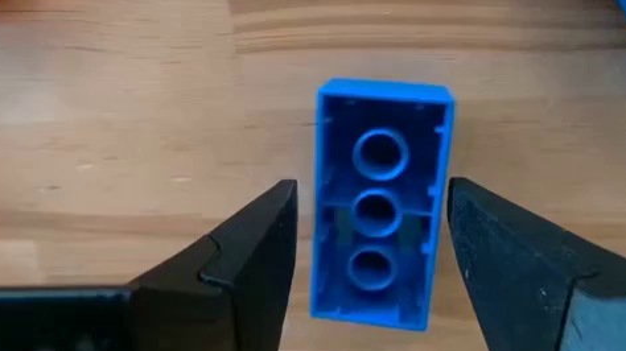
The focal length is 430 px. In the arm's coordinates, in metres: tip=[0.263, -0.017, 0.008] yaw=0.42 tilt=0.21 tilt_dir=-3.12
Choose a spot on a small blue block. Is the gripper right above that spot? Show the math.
Small blue block: at (378, 201)
Spot straight below the gripper: (378, 196)
Offset right in the image: about 0.000 m
Offset up in the image: about -0.001 m
Image right, in the arm's axes = (cos(yaw), sin(yaw)) = (cos(0.42), sin(0.42)) = (0.913, 0.408)
Image up, in the arm's axes = (-sin(yaw), cos(yaw)) = (-0.408, 0.913)
Move = offset right * image right + offset up * image up = 0.000 * (0.913, 0.408) + (-0.001) * (-0.408, 0.913) = (0.000, -0.001) m
Target = tip + move = (0.263, -0.017) + (0.000, -0.001) = (0.263, -0.018) m
Length of the move = sqrt(0.000^2 + (-0.001)^2) = 0.001 m
Lined up (within 0.02 m)? 0.001 < 0.02, so yes
